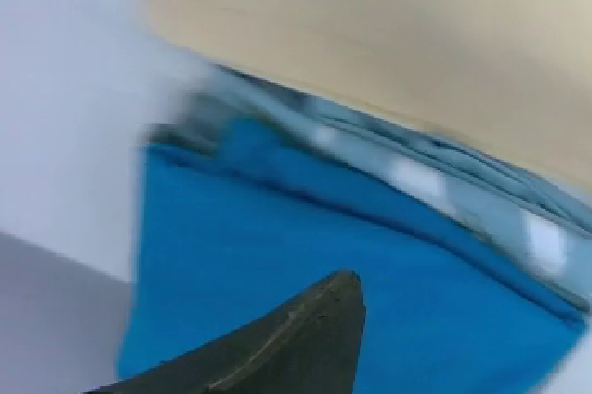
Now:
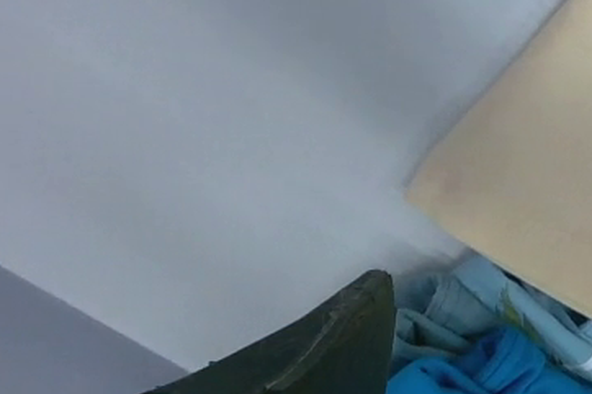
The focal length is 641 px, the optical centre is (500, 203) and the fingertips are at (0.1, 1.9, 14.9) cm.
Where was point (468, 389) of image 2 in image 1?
[201, 168]
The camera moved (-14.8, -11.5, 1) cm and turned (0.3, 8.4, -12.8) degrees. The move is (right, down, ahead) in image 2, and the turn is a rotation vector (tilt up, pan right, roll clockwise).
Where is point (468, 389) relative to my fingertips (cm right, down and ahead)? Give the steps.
Same point in image 1: (201, 168)
Lens distortion: small
With the camera's turn undone = (201, 168) rotated by (-0.3, -8.4, 12.8) degrees = (95, 87)
Parallax in x = 95 - 468 = -373 px
Pixels from centre = 95 - 500 = -405 px
Depth = (focal length * move right - pixels from centre * move ahead) / parallax = (641 * (-14.8) - (-405) * 1) / (-373) = (-9486.8 - (-405)) / (-373) = -9081.8 / (-373) = 24.3 cm
Right of the camera = (x - centre x) * depth / focal length = (468 - 500) * 24.3 / 641 = -1.2 cm
Down from the camera = (y - centre y) * depth / focal length = (389 - 203) * 24.3 / 641 = 7.1 cm
From the fingertips = (right, down, depth) - fingertips = (-1.2, 7.1, 24.3) - (0.1, 1.9, 14.9) = (-1.3, 5.2, 9.4) cm
If I closed now, would that point be between the fingertips? no
